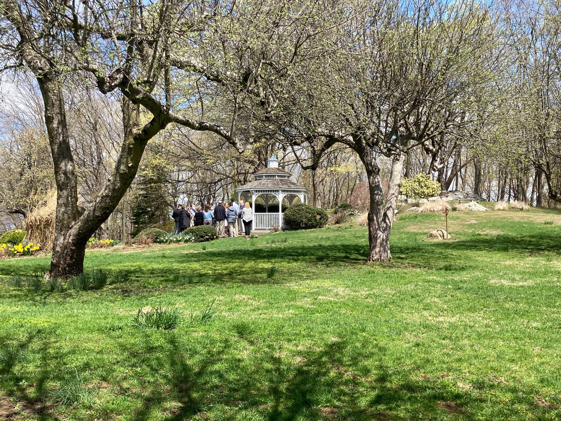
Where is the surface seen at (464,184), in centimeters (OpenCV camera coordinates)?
(2074, -297, 4925)

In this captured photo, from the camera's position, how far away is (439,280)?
29.5ft

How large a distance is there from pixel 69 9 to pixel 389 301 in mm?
7054

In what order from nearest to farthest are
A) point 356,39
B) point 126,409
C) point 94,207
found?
point 126,409
point 94,207
point 356,39

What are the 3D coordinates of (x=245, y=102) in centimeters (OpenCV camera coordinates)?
(-76, -230, 934)

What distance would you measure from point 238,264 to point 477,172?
106 feet

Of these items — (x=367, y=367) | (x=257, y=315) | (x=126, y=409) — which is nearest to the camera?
(x=126, y=409)

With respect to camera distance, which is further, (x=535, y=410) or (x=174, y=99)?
(x=174, y=99)

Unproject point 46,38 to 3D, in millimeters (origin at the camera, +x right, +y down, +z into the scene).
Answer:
(-3982, -2924, 7441)

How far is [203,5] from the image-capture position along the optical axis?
7777 mm

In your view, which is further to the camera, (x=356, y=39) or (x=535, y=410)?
(x=356, y=39)

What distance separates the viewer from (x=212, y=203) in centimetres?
4259

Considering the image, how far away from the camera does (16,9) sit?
6707mm

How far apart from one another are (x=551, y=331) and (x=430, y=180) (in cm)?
2493

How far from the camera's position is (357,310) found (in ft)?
21.3

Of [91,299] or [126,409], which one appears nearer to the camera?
[126,409]

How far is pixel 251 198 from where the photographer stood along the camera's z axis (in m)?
29.3

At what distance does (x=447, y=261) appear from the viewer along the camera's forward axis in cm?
1245

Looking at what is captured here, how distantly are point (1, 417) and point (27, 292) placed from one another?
537 centimetres

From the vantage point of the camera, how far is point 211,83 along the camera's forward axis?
9859 millimetres

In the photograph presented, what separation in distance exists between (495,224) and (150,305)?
733 inches

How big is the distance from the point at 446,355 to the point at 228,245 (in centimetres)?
1467

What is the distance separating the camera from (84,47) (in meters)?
6.93
